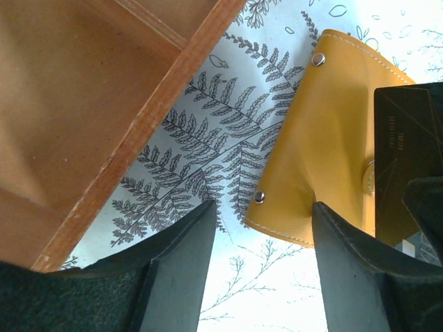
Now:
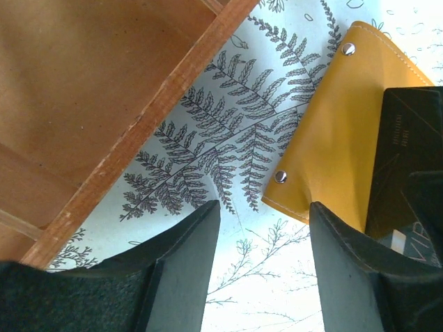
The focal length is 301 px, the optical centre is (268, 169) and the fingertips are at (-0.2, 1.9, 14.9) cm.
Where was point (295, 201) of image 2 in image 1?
[279, 218]
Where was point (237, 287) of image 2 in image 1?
[233, 302]
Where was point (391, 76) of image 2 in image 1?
[375, 82]
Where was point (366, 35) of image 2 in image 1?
[339, 42]
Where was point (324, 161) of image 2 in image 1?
[314, 172]
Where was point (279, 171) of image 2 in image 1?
[258, 191]
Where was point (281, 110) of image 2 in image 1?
[266, 126]
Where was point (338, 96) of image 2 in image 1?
[317, 106]
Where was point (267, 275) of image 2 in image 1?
[263, 290]
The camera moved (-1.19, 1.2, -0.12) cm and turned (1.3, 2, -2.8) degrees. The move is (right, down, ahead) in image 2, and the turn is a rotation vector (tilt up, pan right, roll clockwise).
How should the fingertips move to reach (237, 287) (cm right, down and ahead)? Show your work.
Match in image 1: (233, 302)
Lens distortion: small
With the camera's turn undone = (233, 302) rotated by (-1.3, -2, 2.8) degrees = (215, 309)
Disparity in x = 215 - 237 = -22 px
Pixels from centre = 215 - 268 = -53 px
Depth = (focal length * move right - pixels from centre * move ahead) / disparity = (301 * (-1.19) - (-53) * (-0.12)) / (-22) = (-358.19 - 6.36) / (-22) = -364.55 / (-22) = 16.6 cm
Right of the camera = (x - centre x) * depth / focal length = (237 - 268) * 16.6 / 301 = -1.7 cm
Down from the camera = (y - centre y) * depth / focal length = (287 - 169) * 16.6 / 301 = 6.5 cm
From the fingertips = (right, down, depth) - fingertips = (-1.7, 6.5, 16.6) - (-0.2, 1.9, 14.9) = (-1.5, 4.6, 1.7) cm
Would the fingertips close on that exact spot? no
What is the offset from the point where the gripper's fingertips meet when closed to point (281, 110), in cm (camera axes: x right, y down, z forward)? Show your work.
Match in image 1: (266, 126)
Lens distortion: small
With the camera's turn undone = (266, 126) rotated by (-1.3, -2, 2.8) degrees = (257, 133)
Disparity in x = 257 - 281 = -24 px
Pixels from centre = 257 - 268 = -11 px
Depth = (focal length * move right - pixels from centre * move ahead) / disparity = (301 * (-1.19) - (-11) * (-0.12)) / (-24) = (-358.19 - 1.32) / (-24) = -359.51 / (-24) = 15.0 cm
Right of the camera = (x - centre x) * depth / focal length = (281 - 268) * 15.0 / 301 = 0.6 cm
Down from the camera = (y - centre y) * depth / focal length = (110 - 169) * 15.0 / 301 = -2.9 cm
From the fingertips = (right, down, depth) - fingertips = (0.6, -2.9, 15.0) - (-0.2, 1.9, 14.9) = (0.8, -4.8, 0.1) cm
Would the fingertips close on that exact spot? no
